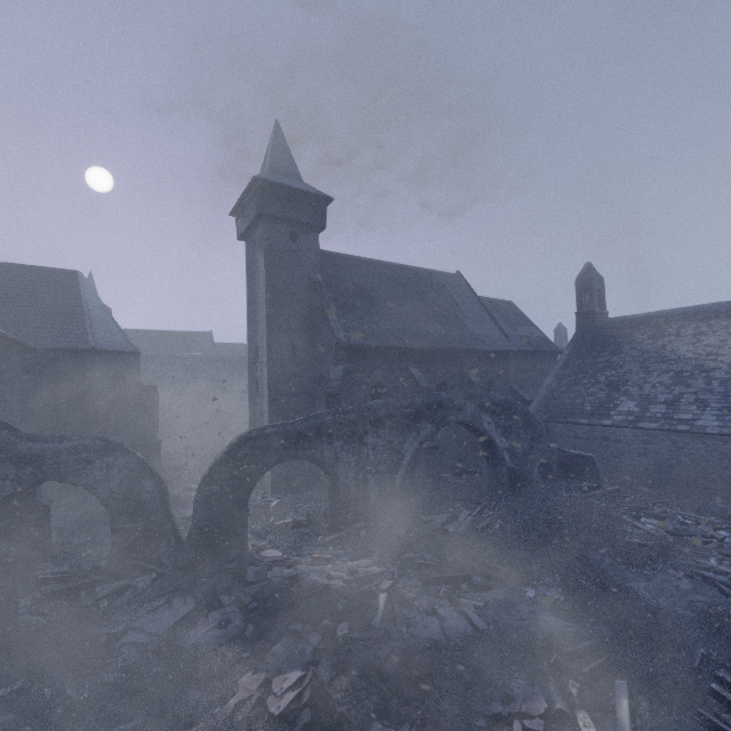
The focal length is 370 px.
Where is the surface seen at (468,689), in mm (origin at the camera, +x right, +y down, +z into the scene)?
(1729, 5416, 6113)

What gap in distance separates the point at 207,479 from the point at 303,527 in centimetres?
404

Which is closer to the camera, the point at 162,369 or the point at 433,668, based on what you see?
the point at 433,668

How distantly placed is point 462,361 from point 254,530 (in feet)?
46.9

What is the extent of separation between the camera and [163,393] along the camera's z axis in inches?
1363

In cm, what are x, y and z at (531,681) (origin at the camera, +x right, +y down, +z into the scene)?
(283, 538, 623)

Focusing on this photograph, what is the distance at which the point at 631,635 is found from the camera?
23.0 feet

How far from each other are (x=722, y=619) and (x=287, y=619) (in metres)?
8.95

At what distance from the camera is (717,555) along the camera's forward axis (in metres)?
10.3

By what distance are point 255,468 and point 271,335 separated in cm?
832

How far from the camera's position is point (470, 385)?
69.0ft

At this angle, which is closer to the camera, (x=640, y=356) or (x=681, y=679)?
(x=681, y=679)

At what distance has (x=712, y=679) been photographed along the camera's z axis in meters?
6.02

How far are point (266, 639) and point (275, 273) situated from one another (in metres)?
15.1

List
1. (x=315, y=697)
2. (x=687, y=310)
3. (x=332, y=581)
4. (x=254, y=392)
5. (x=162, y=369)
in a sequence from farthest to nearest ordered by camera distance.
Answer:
(x=162, y=369)
(x=687, y=310)
(x=254, y=392)
(x=332, y=581)
(x=315, y=697)

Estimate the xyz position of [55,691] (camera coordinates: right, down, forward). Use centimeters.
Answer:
(-521, 548, 614)

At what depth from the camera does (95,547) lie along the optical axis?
1192cm

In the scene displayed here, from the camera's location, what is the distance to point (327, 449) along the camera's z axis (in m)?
12.2

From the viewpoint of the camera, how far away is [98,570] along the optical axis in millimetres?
9875

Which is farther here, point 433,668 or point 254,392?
point 254,392

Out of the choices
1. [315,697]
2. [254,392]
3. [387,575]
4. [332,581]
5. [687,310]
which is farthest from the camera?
[687,310]

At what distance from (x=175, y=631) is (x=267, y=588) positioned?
193cm

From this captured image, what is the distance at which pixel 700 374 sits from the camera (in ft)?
57.4
